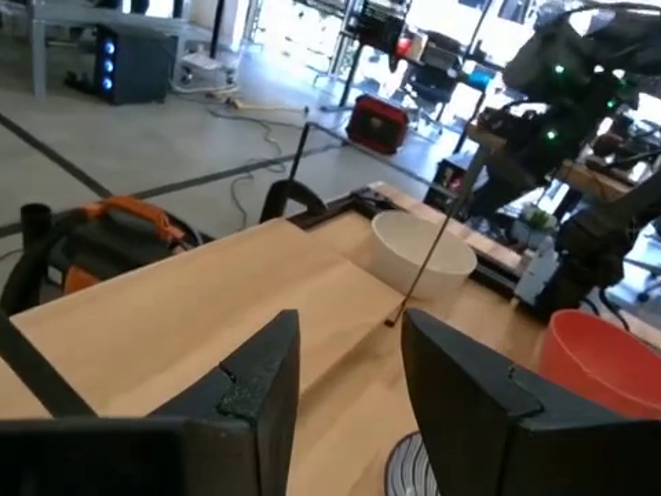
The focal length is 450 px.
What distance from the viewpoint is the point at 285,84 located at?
5.02 metres

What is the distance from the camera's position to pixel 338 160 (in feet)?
12.21

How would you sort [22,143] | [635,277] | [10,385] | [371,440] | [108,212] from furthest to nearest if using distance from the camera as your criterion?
[635,277]
[22,143]
[108,212]
[371,440]
[10,385]

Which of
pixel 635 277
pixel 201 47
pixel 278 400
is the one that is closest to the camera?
pixel 278 400

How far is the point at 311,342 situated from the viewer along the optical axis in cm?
42.2

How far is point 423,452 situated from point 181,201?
234.5cm

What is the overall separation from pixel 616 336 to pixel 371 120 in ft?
12.19

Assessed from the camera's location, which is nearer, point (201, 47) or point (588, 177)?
point (588, 177)

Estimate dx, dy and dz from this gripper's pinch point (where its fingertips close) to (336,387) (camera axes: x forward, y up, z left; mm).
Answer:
(332, -118, 0)

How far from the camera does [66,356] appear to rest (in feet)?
1.06

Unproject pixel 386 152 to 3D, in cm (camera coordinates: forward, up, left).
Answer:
(414.0, 87.9, -50.4)

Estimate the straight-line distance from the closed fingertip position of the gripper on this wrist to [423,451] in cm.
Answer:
29.5

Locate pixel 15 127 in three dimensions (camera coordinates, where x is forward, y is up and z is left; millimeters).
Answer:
(2587, 726, 1897)

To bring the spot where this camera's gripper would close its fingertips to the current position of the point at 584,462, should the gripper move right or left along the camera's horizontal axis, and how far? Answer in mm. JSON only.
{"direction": "right", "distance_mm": 21}

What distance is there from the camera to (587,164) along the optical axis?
177.6 centimetres

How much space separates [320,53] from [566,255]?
14.900ft

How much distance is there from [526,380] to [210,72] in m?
4.57

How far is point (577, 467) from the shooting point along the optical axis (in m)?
0.05

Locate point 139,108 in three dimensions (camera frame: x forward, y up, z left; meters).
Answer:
(3.435, 1.098, 1.502)

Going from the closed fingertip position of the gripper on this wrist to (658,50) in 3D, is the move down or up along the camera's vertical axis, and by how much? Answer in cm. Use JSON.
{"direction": "up", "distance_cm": 21.6}

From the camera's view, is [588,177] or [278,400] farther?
[588,177]

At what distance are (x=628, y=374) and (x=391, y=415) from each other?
32.6 cm

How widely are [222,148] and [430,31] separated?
2.16 meters

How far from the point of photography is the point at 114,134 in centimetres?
291.2

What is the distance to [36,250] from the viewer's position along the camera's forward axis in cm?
98.6

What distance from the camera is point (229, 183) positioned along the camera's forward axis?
284.3cm

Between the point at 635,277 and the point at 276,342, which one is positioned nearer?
the point at 276,342
